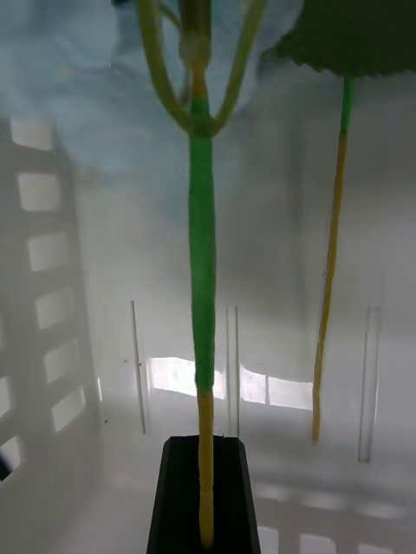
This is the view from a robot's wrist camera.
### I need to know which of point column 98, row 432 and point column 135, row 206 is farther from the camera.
point column 98, row 432

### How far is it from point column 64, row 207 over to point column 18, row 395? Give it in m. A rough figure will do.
0.09m

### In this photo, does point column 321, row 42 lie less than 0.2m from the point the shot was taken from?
yes

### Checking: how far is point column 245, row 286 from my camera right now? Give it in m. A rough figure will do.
0.15m

